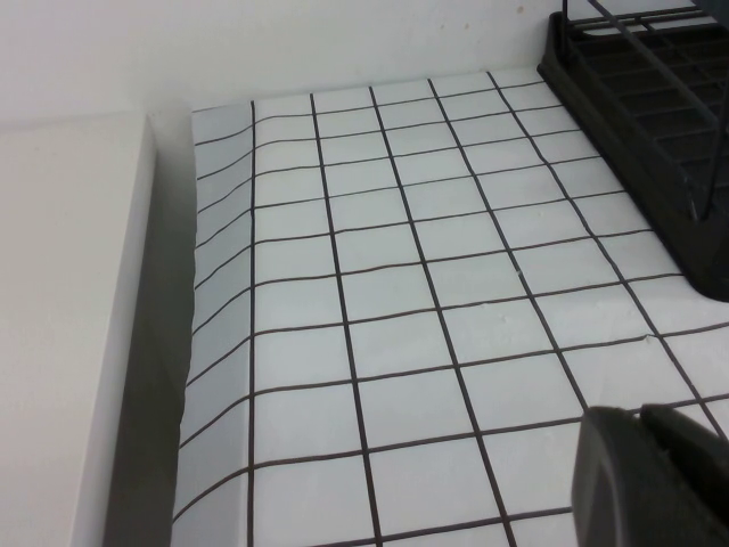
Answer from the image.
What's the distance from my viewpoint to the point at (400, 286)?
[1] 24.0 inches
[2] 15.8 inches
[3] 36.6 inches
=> [2]
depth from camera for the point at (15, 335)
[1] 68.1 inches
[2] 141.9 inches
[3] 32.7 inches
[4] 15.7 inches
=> [4]
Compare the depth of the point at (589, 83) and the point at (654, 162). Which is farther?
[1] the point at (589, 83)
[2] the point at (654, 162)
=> [1]
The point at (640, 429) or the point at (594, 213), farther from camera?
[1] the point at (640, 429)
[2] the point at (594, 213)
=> [2]
